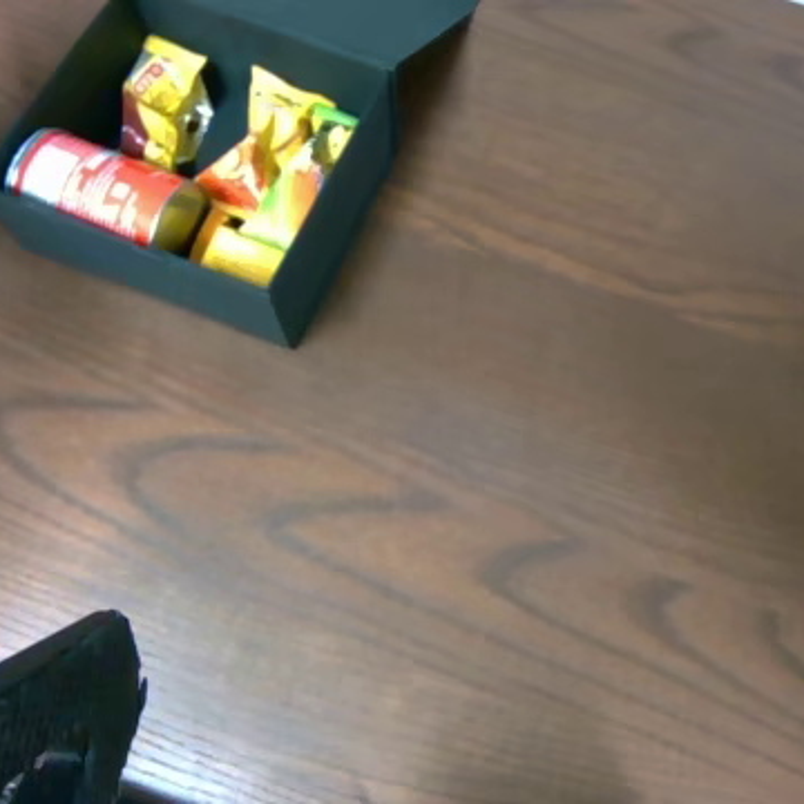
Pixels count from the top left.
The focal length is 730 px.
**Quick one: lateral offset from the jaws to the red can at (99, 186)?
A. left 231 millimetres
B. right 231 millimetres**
A. left 231 millimetres

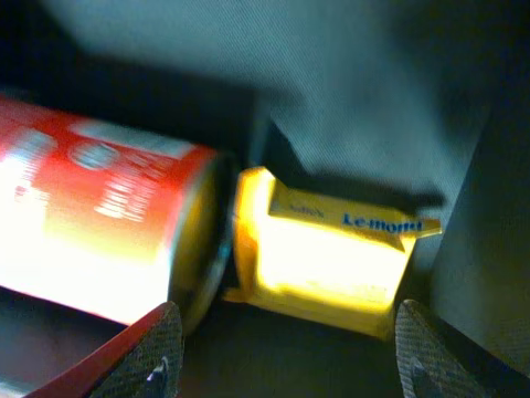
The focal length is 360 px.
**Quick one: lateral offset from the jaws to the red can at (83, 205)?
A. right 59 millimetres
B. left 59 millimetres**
B. left 59 millimetres

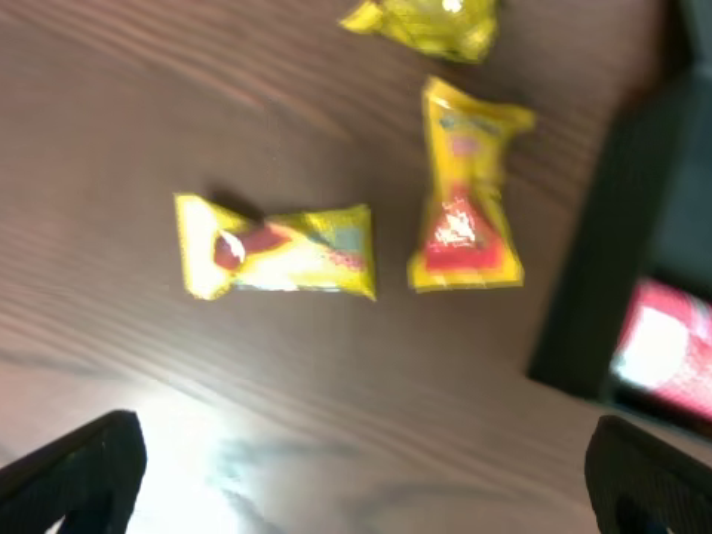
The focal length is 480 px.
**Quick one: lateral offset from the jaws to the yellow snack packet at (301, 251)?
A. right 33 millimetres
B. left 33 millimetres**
B. left 33 millimetres

